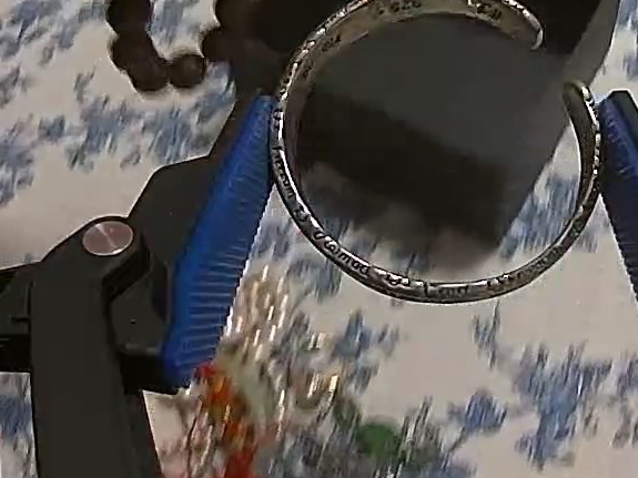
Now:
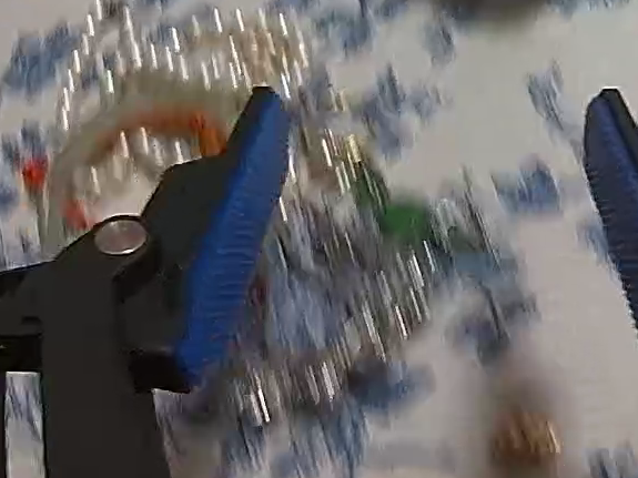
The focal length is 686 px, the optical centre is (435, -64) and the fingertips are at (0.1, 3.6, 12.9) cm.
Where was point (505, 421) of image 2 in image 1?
out of view
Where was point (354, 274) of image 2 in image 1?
out of view
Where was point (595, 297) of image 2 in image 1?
out of view
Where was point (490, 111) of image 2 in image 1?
[443, 349]
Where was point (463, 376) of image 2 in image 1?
out of view
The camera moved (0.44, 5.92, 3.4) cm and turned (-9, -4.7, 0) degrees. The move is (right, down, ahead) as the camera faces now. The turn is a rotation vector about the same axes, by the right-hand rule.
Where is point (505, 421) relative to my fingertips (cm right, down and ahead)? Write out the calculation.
Match in image 1: out of view, so can't triangulate
Depth ≈ 12.7 cm
Right of the camera ≈ 1.6 cm
Down from the camera ≈ 11.1 cm
Offset = (right, down, depth) - fingertips = (1.6, 11.1, 12.7) - (0.1, 3.6, 12.9) = (1.5, 7.5, -0.2) cm
Between the fingers? no
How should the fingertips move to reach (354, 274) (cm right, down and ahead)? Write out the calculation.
Match in image 1: out of view, so can't triangulate
Depth ≈ 15.7 cm
Right of the camera ≈ -2.1 cm
Down from the camera ≈ 8.5 cm
Offset = (right, down, depth) - fingertips = (-2.1, 8.5, 15.7) - (0.1, 3.6, 12.9) = (-2.2, 4.9, 2.8) cm
Between the fingers? no
